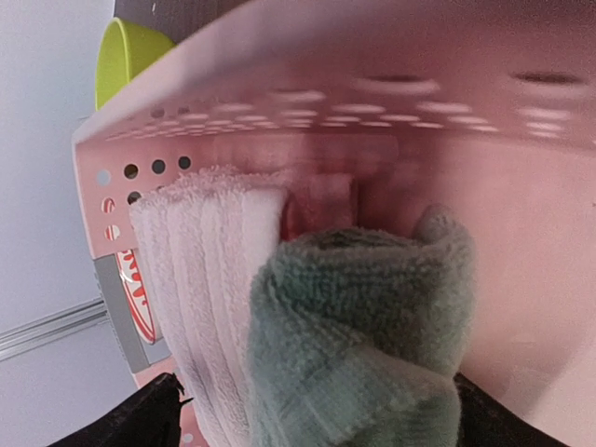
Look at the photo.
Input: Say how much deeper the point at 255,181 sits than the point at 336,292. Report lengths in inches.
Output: 1.4 inches
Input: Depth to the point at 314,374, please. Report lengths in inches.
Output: 2.6 inches
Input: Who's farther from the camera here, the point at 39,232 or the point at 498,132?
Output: the point at 39,232
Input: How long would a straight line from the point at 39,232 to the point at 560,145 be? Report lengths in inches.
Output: 21.9 inches
